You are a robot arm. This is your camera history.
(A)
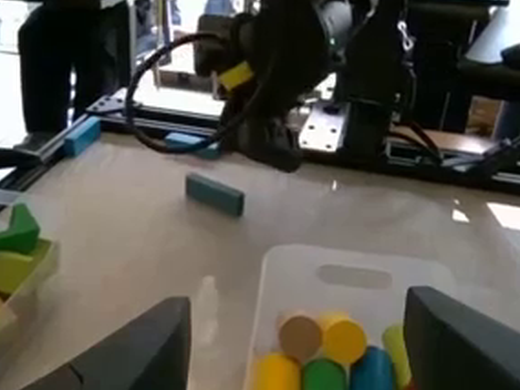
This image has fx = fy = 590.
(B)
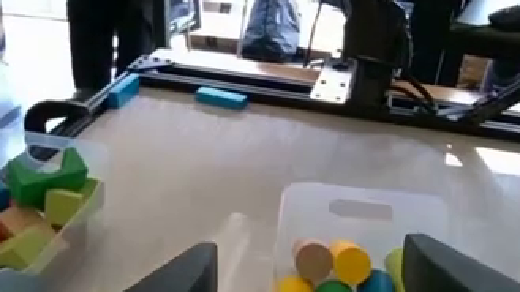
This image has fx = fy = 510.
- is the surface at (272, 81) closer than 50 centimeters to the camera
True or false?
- False.
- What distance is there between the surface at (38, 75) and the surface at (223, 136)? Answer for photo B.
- 274.5 centimeters.
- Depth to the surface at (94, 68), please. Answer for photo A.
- 245.8 centimeters.
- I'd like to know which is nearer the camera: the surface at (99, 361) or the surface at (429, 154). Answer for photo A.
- The surface at (99, 361).
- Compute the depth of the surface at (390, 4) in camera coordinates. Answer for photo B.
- 64.6 centimeters.
